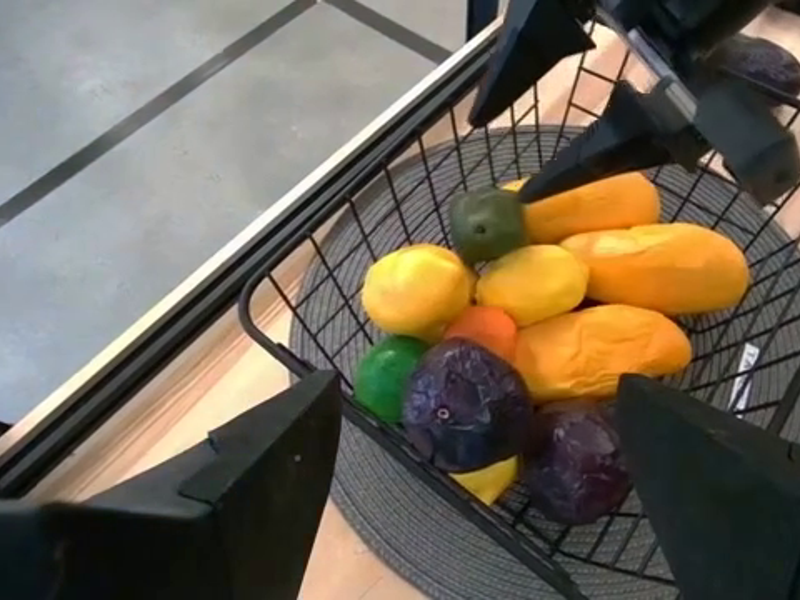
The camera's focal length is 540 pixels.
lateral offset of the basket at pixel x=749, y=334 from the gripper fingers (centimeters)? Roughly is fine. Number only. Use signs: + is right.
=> 20
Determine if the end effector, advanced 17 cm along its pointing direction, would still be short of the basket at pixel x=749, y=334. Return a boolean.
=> true
